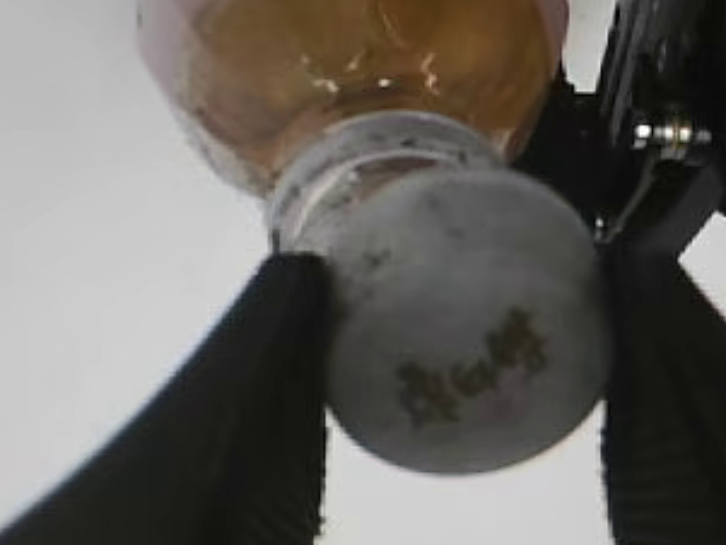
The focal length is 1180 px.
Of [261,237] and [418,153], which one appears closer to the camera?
[418,153]

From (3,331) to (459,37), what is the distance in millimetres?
313

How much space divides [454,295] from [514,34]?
61 millimetres

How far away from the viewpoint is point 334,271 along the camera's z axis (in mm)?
116

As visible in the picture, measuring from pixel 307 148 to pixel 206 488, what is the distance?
0.231 feet

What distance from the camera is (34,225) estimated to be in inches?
15.75

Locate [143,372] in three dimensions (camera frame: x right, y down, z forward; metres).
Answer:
(-0.079, 0.035, 0.455)

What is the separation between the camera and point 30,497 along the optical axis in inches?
19.44

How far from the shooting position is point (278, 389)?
0.316 ft

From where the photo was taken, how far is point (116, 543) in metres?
0.077

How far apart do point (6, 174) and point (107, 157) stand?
0.031m

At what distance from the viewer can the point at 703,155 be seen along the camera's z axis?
178 millimetres

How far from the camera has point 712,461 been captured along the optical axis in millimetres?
83

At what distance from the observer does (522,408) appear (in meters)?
0.114

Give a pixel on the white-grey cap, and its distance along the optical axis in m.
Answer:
(469, 321), 0.111 m

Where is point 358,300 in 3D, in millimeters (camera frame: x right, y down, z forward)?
(0, 3, 113)

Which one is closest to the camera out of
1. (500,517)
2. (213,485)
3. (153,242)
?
(213,485)

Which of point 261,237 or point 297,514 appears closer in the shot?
point 297,514
